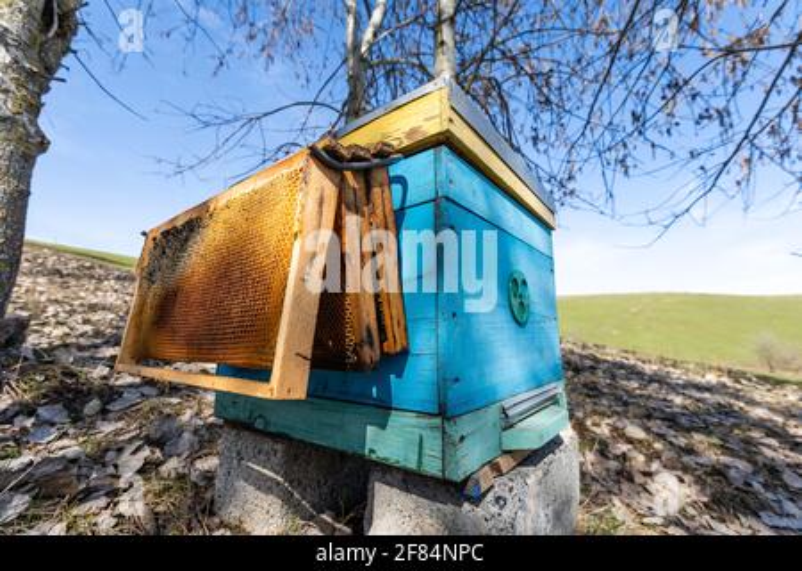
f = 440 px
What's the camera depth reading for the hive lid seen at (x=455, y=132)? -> Approximately 655 mm.
